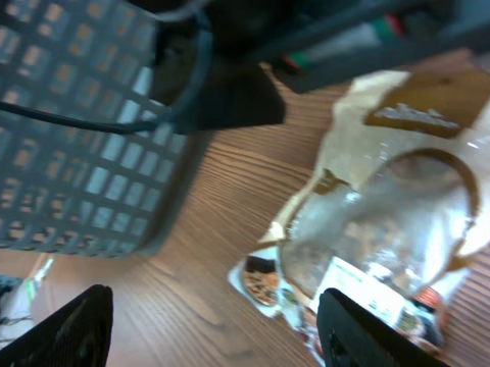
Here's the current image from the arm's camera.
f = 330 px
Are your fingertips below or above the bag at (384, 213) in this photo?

Below.

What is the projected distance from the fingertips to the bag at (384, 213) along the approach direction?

121 millimeters.

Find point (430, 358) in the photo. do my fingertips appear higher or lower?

Higher.

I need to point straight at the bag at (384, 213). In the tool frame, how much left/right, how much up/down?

Right 111 millimeters, then down 40 millimeters.

